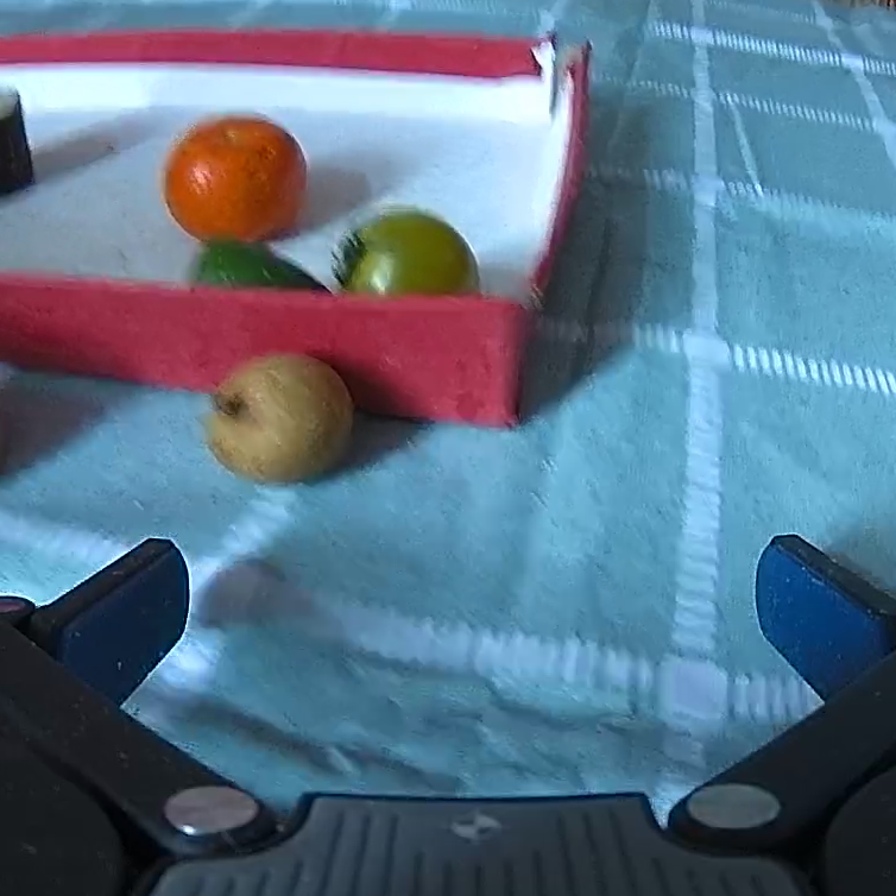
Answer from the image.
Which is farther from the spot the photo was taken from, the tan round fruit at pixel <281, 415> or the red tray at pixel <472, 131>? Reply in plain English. Measured from the camera, the farther of the tan round fruit at pixel <281, 415> and the red tray at pixel <472, 131> is the red tray.
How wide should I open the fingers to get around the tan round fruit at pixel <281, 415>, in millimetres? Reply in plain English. The physical width of the tan round fruit at pixel <281, 415> comes out to 31 millimetres.
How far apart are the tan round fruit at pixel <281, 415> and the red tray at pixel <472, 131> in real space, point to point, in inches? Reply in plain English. distance from the tan round fruit at pixel <281, 415> to the red tray at pixel <472, 131> is roughly 7.6 inches
